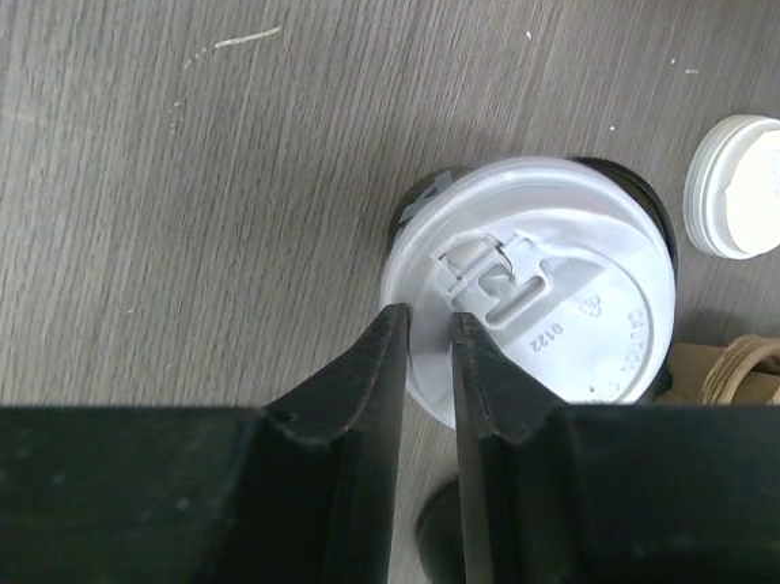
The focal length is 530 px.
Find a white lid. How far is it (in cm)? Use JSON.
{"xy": [753, 179], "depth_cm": 31.2}
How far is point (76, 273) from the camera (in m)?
0.181
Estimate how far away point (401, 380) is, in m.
0.126
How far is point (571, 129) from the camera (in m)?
0.271
